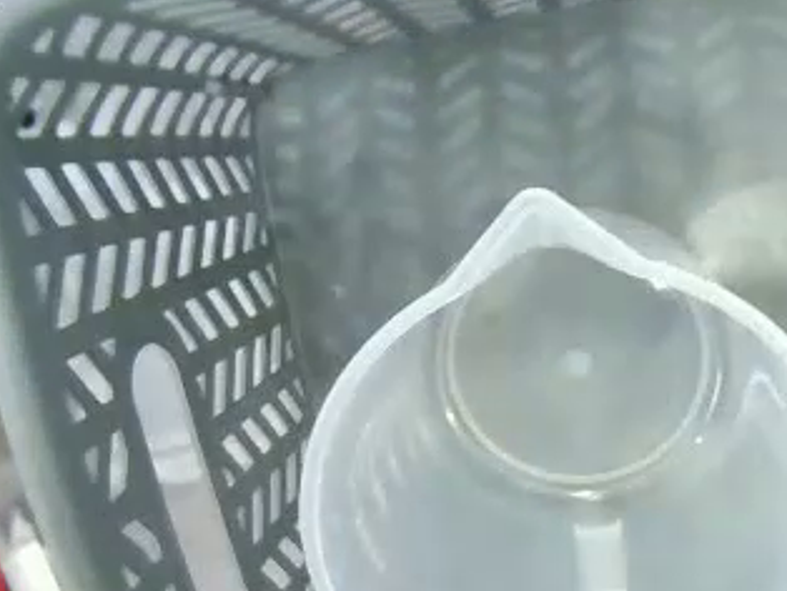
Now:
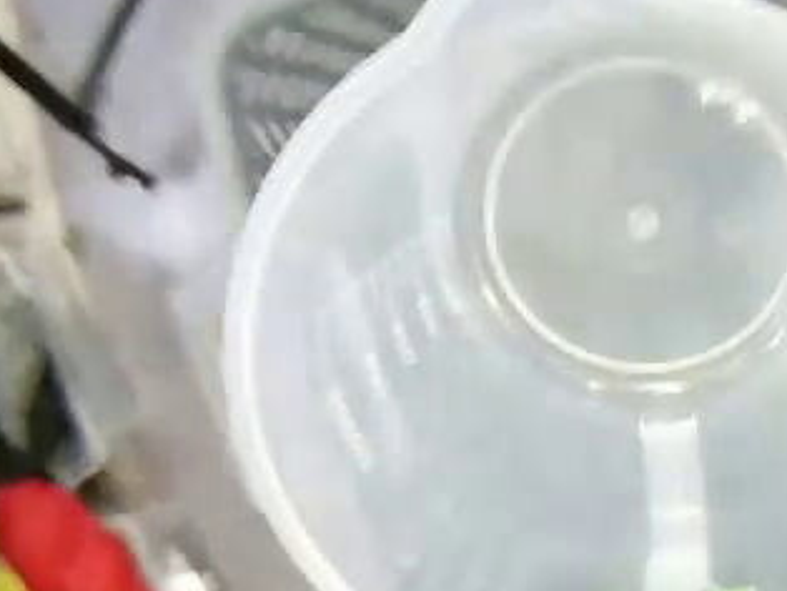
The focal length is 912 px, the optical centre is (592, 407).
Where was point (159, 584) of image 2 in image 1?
[2, 554]
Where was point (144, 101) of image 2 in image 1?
hidden
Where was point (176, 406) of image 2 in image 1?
hidden
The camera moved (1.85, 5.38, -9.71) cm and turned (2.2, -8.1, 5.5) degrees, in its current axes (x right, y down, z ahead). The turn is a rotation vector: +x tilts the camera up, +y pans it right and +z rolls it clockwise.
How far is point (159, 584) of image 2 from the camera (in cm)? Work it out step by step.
In image 1: (2, 554)
Lens distortion: too large to triangulate
Depth ≈ 131.0 cm
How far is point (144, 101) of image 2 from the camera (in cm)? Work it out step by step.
In image 1: hidden, so can't triangulate
Depth ≈ 126.7 cm
